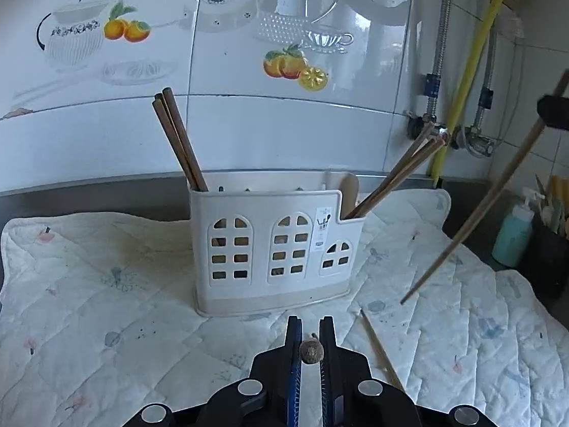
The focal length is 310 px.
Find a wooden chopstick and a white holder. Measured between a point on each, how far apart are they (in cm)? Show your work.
Wooden chopstick: pixel (172, 107), depth ≈ 20.1 cm
White holder: pixel (271, 237), depth ≈ 30.7 cm
Offset across the image ≈ 11.5 cm
Depth offset = 30.7 - 20.1 = 10.6 cm
Straight-line distance = sqrt(offset across the image^2 + depth offset^2) = sqrt(11.5^2 + 10.6^2) = 15.6 cm
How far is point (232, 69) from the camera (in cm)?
36.4
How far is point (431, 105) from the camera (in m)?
0.471
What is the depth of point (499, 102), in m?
0.568
